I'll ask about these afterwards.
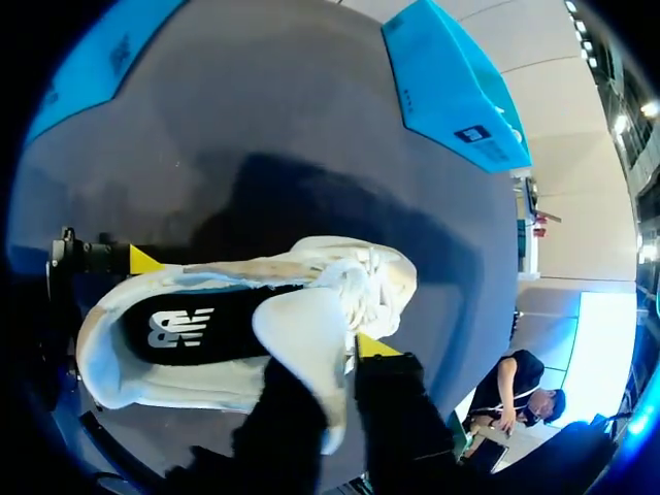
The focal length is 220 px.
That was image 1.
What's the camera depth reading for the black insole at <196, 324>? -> roughly 12.4 centimeters
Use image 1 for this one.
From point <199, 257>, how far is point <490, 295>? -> roughly 61.3 centimeters
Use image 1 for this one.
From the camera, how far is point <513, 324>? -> roughly 109.3 centimeters
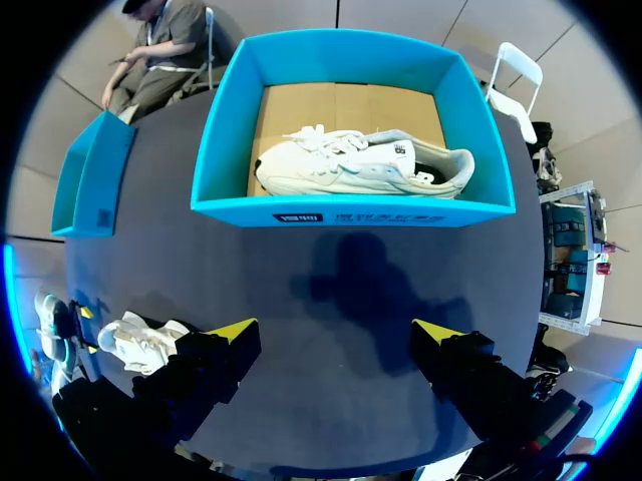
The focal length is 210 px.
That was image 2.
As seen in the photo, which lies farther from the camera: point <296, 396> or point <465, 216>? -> point <296, 396>
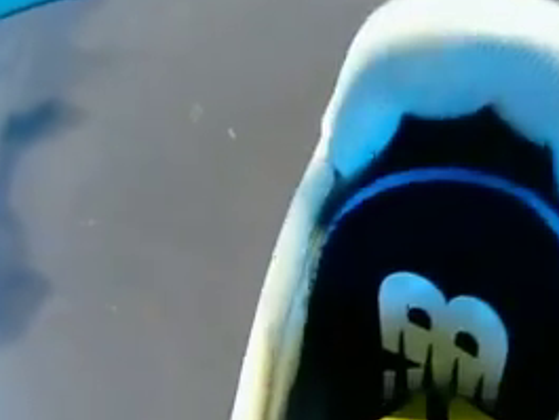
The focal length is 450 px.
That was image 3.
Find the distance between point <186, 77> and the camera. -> roughly 20.2 centimeters
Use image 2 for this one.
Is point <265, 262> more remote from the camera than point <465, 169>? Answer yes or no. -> yes
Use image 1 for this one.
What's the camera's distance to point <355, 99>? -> roughly 24.0 centimeters
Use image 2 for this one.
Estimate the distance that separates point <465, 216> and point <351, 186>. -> roughly 14.9 centimeters
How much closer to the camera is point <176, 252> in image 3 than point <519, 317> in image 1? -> 113.6 centimeters
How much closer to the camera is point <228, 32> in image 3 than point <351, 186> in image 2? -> 4.3 centimeters
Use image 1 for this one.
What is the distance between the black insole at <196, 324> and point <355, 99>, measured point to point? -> roughly 30.9 centimeters
